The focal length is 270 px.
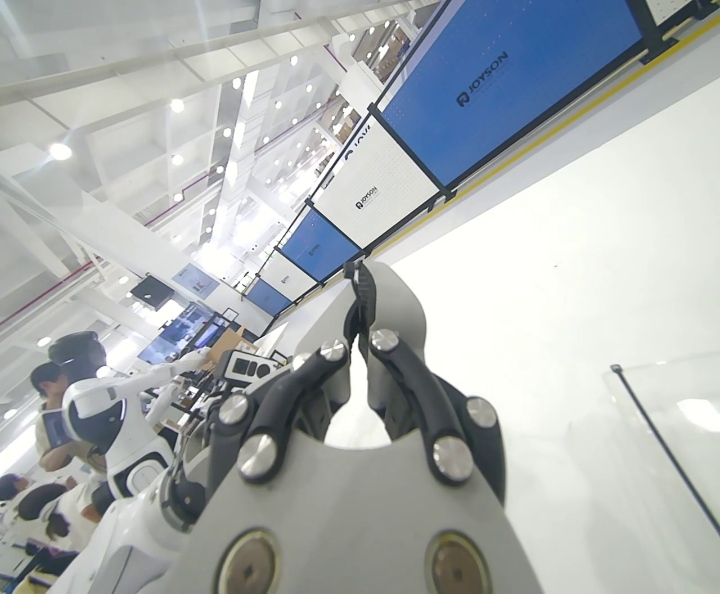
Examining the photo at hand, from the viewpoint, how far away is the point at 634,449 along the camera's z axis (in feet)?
0.525

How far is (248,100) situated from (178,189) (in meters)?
2.814

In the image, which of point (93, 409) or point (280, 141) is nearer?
point (93, 409)

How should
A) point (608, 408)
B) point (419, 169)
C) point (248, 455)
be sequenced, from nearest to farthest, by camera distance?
1. point (248, 455)
2. point (608, 408)
3. point (419, 169)

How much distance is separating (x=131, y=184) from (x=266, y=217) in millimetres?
2957

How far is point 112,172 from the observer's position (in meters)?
5.115

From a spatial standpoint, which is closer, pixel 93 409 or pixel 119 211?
pixel 93 409

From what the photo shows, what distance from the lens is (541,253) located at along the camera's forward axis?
1.063 ft

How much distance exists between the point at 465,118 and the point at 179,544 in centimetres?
251.1

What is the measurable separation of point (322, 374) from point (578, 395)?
225 mm

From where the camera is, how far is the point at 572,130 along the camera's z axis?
5.196 ft

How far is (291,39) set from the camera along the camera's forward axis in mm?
5915

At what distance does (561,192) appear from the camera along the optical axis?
364mm

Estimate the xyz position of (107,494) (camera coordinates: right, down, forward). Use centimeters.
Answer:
(-130.4, 105.7, 124.6)

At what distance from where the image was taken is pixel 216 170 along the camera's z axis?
683.1 cm

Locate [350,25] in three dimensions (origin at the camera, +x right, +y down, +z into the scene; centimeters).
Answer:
(-38.3, -688.4, 668.1)

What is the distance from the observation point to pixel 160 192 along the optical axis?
19.829ft

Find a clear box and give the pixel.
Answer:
(662, 387)
